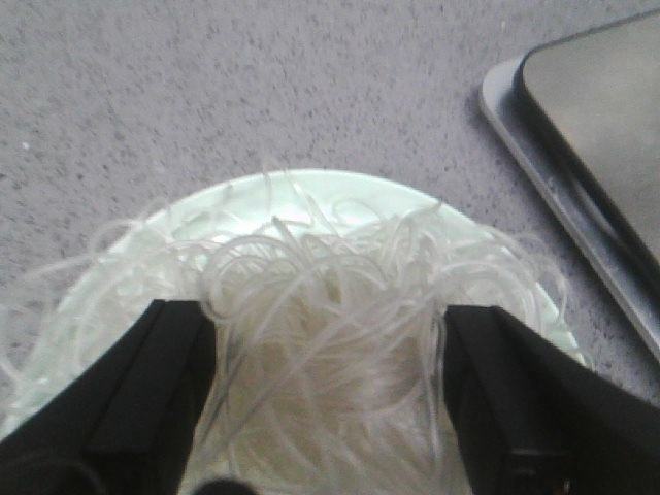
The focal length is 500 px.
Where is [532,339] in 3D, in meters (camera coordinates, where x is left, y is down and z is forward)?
(-0.037, 0.021, 0.093)

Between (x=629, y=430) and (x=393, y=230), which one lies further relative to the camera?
(x=393, y=230)

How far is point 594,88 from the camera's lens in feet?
0.674

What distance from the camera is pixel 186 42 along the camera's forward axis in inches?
9.93

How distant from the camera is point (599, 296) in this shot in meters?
0.203

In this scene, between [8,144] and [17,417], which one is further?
[8,144]

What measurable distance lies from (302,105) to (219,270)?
108 mm

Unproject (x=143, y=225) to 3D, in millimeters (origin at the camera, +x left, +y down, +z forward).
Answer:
(67, 0, 183)

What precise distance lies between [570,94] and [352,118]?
0.092 m

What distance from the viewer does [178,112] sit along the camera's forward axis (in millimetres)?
232

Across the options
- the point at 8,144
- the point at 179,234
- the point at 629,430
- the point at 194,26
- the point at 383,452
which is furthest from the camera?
the point at 194,26

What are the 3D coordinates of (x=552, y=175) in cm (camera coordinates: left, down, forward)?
(-8.7, -1.9, 20.0)

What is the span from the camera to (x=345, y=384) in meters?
0.134

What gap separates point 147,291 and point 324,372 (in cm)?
7.6

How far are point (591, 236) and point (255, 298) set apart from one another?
12.8 cm

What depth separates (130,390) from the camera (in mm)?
83

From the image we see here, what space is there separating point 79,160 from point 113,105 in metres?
0.031

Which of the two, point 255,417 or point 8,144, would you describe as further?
point 8,144

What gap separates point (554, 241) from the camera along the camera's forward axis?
21.2 cm

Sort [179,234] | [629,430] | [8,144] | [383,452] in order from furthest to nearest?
[8,144] → [179,234] → [383,452] → [629,430]

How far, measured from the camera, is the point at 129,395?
0.269ft

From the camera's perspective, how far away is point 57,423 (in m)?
0.074

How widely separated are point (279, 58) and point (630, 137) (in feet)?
0.521
